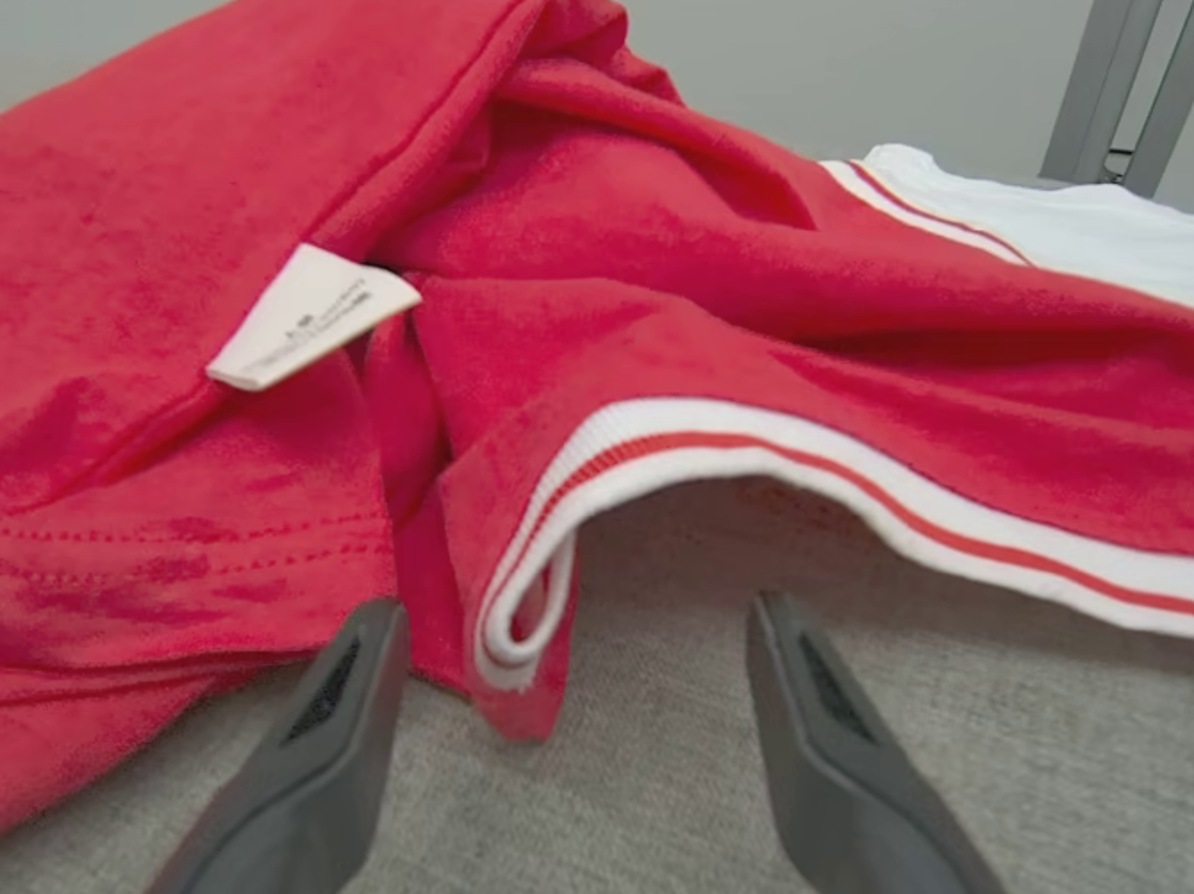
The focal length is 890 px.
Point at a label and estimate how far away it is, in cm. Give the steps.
Pixel: (329, 297)
Opposite edges: (216, 355), (370, 267)
Size in the image = √((370 − 216)² + (355 − 267)²) = 177 px
Real size ≈ 2.6 cm
Distance from the camera = focal length × real size ÷ size in the image = 890 × 2.6 ÷ 177 = 13.1 cm
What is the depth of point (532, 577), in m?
0.106
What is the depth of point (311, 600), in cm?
12.2
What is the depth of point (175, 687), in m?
0.123
